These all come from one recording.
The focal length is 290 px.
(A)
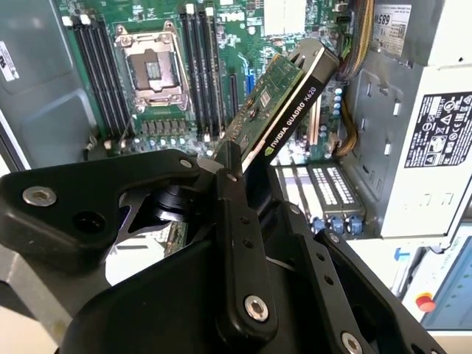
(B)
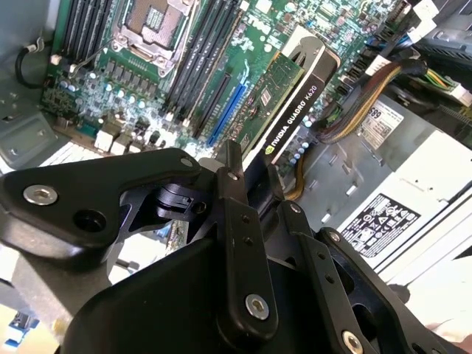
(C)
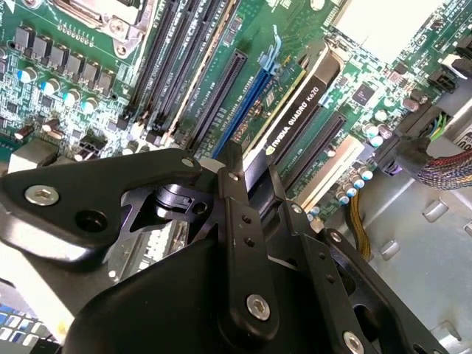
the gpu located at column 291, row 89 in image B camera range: 13.6 centimeters
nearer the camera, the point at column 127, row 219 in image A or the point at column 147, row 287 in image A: the point at column 147, row 287 in image A
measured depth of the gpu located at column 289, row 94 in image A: 13.3 centimeters
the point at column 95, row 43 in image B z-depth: 31.7 centimeters
